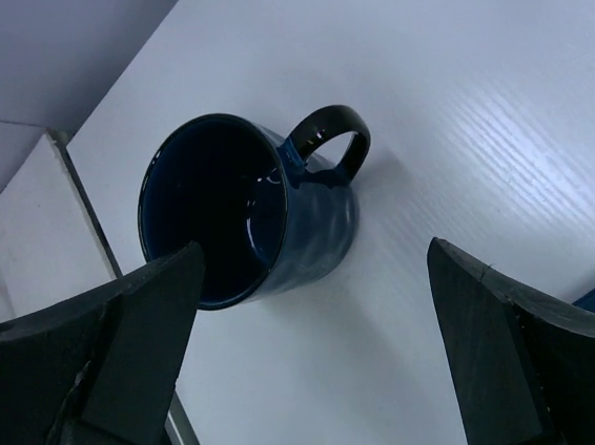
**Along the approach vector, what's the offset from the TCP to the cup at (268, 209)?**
about 8.5 centimeters

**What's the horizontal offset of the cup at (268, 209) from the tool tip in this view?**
left 3.4 centimeters

